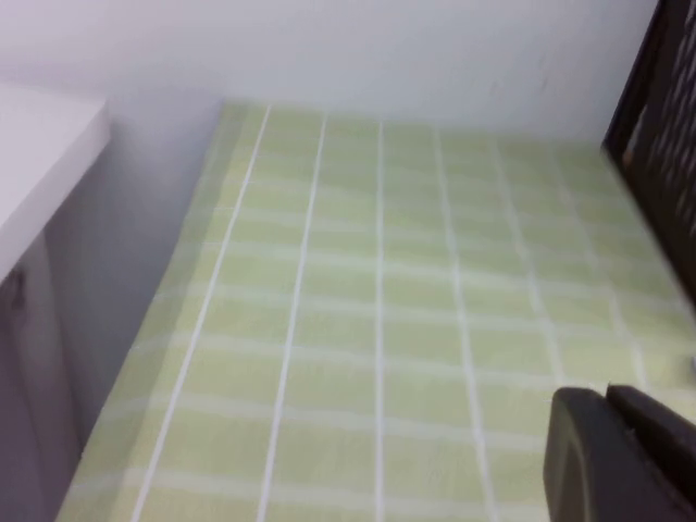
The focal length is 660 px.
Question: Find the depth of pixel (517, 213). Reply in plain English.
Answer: The depth is 49.0 cm.

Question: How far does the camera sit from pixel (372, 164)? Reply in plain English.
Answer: 52.3 cm, roughly.

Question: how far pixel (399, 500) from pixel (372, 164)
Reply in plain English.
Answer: Just about 30.1 cm.

